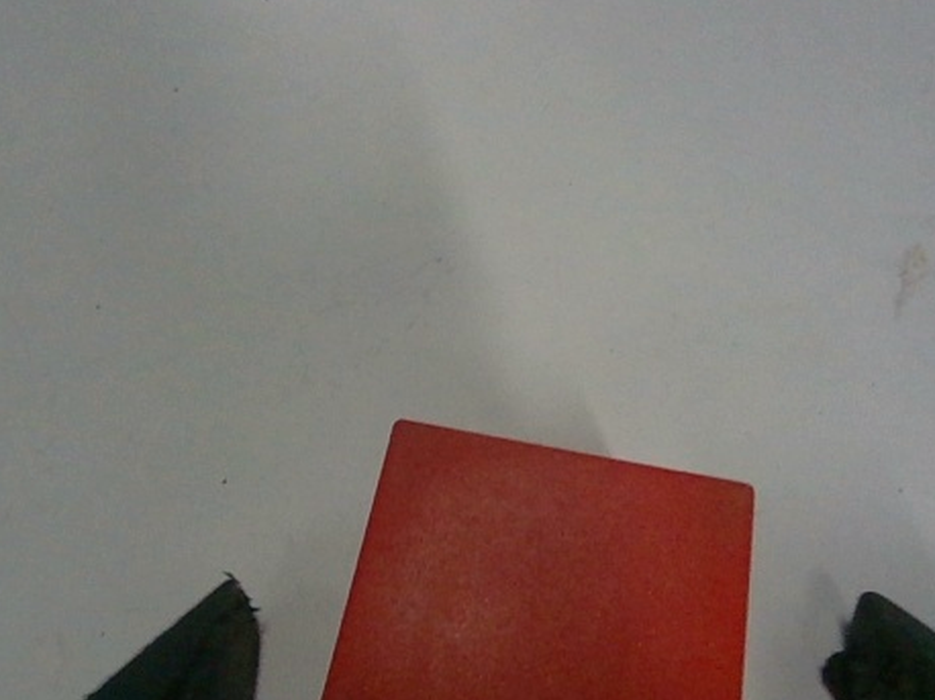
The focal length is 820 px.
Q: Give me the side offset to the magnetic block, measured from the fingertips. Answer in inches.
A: Left: 0.1 inches
